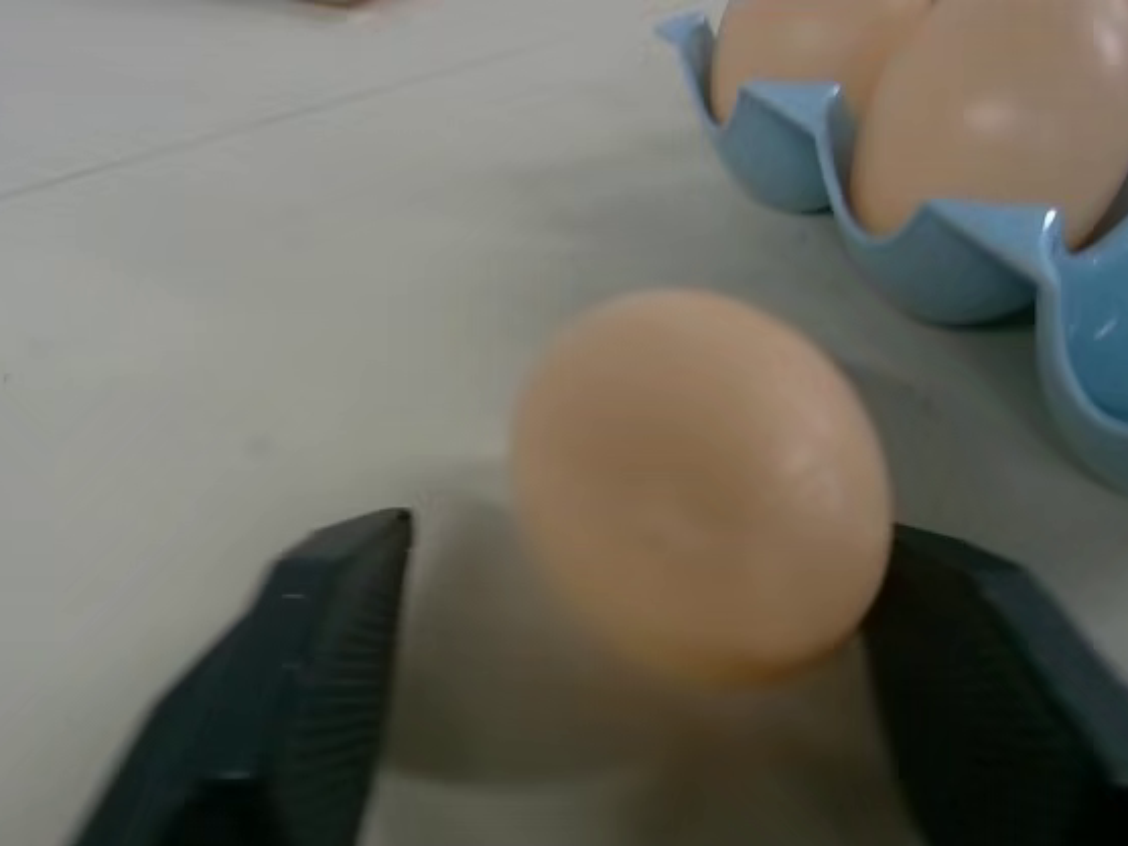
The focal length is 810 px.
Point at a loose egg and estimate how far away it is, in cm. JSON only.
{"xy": [707, 477], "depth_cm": 7.9}
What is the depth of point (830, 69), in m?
0.143
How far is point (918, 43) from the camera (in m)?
0.124
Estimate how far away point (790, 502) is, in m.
0.077
